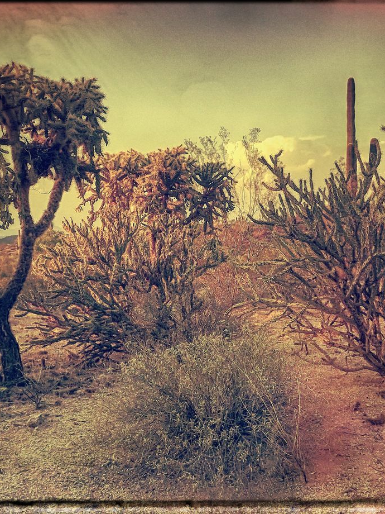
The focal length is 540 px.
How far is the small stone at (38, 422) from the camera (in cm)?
539.1
